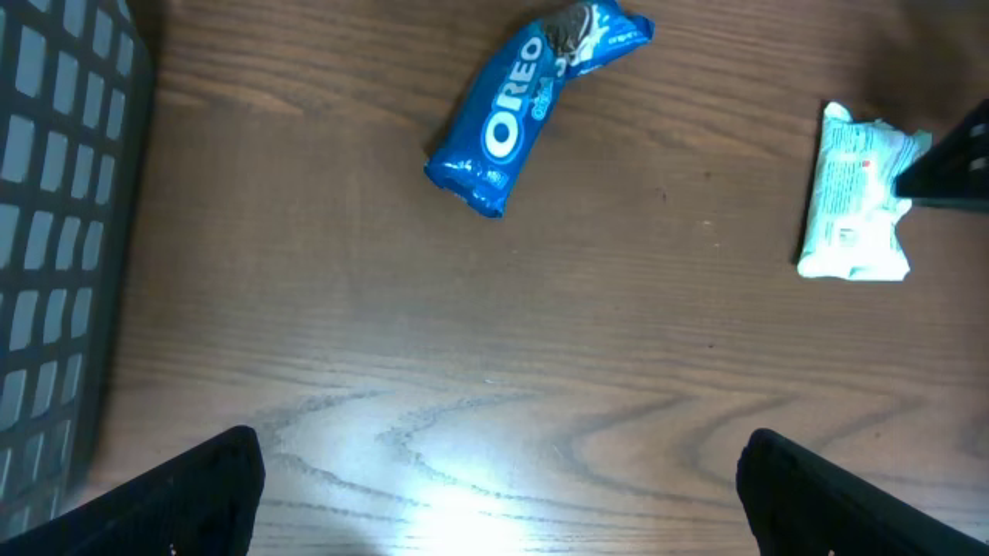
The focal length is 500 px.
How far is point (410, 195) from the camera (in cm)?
34.4
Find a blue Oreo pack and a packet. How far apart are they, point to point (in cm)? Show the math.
Blue Oreo pack: pixel (567, 44), depth: about 31.7 cm
Packet: pixel (853, 252), depth: about 38.8 cm
Difference across the image: about 26.7 cm
Depth difference = 38.8 - 31.7 = 7.1 cm
Total distance = sqrt(difference across the image^2 + depth difference^2) = sqrt(26.7^2 + 7.1^2) = 27.6 cm
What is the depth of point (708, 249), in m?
0.374
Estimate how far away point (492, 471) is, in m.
0.351
